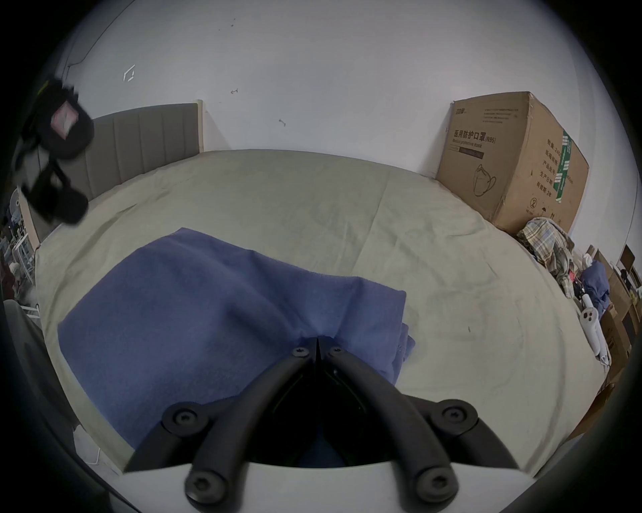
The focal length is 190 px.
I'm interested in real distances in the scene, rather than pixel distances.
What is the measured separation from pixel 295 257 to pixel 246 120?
1123 mm

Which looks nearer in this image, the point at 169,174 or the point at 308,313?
the point at 308,313

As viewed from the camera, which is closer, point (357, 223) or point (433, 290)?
point (433, 290)

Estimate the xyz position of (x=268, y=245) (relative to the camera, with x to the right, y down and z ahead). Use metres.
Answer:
(-0.062, -0.013, 0.216)

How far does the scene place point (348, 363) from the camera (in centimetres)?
7.3

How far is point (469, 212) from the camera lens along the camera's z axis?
48.4cm

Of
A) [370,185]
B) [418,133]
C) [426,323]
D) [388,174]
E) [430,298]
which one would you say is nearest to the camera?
[426,323]

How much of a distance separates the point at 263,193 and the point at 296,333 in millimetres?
313

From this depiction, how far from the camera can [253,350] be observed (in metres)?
0.107

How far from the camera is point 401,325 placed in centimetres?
12.3

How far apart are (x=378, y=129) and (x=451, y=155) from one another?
0.403 m

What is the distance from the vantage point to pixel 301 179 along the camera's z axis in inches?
17.97

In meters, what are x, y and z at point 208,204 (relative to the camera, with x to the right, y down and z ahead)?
(-0.203, -0.094, 0.297)

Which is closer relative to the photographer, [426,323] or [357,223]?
[426,323]

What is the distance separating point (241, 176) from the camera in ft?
1.498

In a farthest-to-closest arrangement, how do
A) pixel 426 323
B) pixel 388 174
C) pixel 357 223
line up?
pixel 388 174, pixel 357 223, pixel 426 323

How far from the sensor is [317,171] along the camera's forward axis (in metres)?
0.547

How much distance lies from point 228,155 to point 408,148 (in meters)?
0.946

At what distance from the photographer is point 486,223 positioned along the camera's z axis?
432 millimetres

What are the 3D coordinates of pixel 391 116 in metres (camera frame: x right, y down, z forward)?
(0.366, -0.729, 0.764)

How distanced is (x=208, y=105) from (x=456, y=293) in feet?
4.833

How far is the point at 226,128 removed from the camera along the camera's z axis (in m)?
0.907

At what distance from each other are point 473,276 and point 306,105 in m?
1.061
